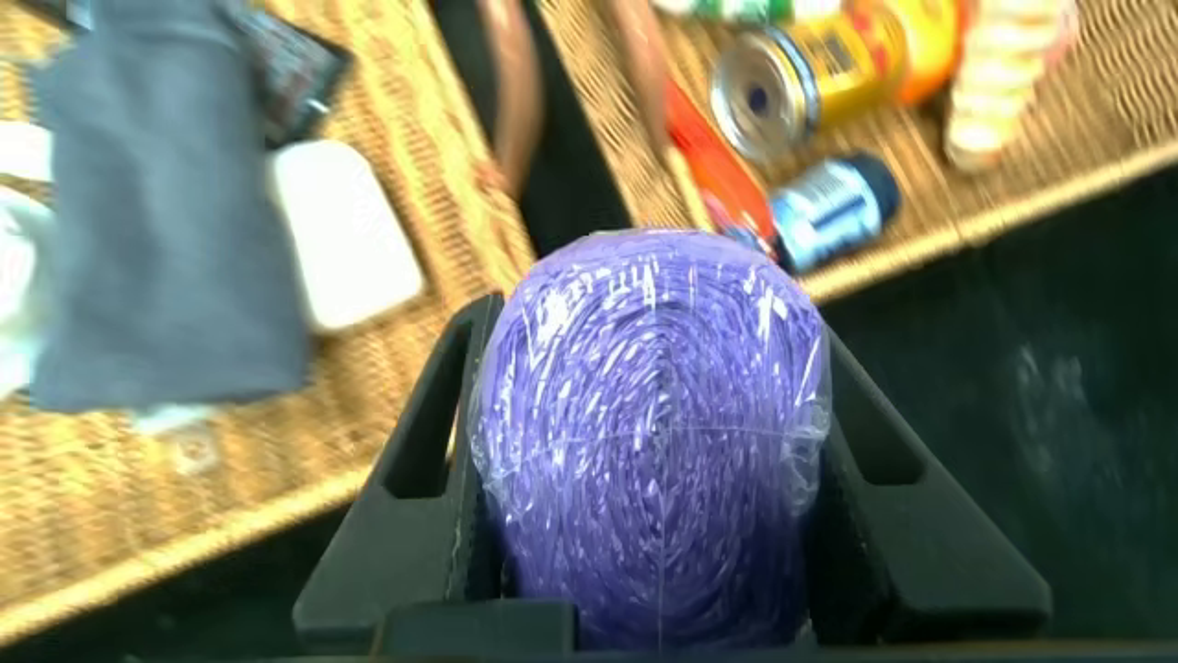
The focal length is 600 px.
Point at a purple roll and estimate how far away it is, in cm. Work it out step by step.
Location: (652, 402)
Opposite edges: (472, 440), (823, 440)
Size in the image = 823 - 472 = 351 px
Real size: about 4.8 cm
Depth = focal length * real size / size in the image = 600 * 4.8 / 351 = 8.2 cm
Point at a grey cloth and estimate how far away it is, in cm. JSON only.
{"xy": [177, 330], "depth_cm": 22.2}
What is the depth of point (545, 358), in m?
0.079
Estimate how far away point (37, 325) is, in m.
0.239
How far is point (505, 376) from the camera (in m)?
0.081
